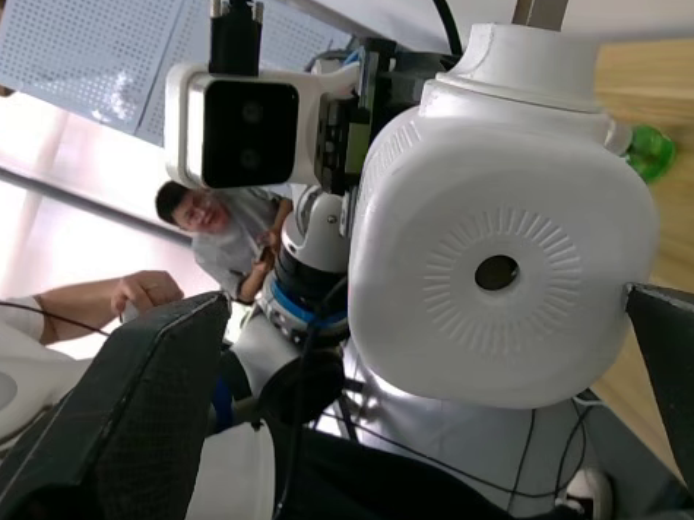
Q: Is it the case that the point at (192, 402) lies farther from the camera than the point at (335, 373)?
A) Yes
B) No
A: B) No
Q: The point at (550, 265): less than 20 cm from camera?
A) No
B) Yes
A: B) Yes
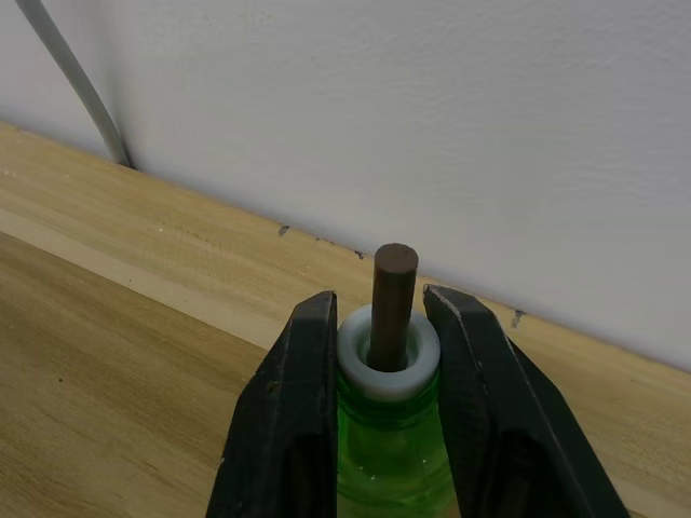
Q: Is it the case that the point at (352, 319) lies farther from the camera than the point at (324, 130)?
A) Yes
B) No
A: B) No
Q: The point at (55, 496): less than 20 cm from camera?
A) No
B) Yes
A: B) Yes
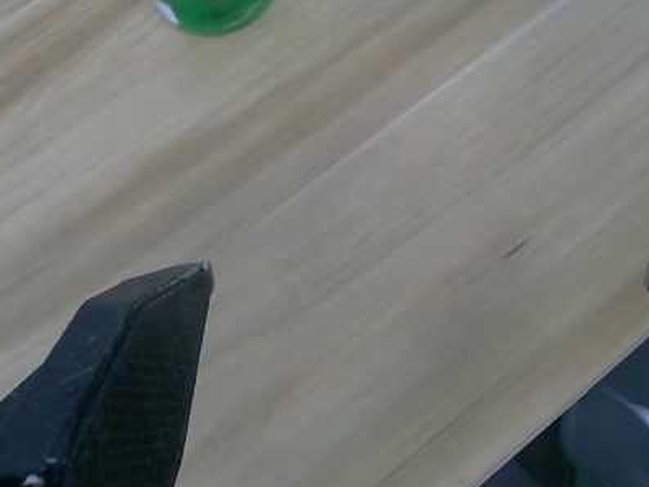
Q: Is it the case that the point at (51, 58) lies farther from the camera than the point at (376, 376)?
A) No
B) Yes
A: B) Yes
Q: The point at (306, 8): less than 10 cm from camera?
A) Yes
B) No
A: B) No
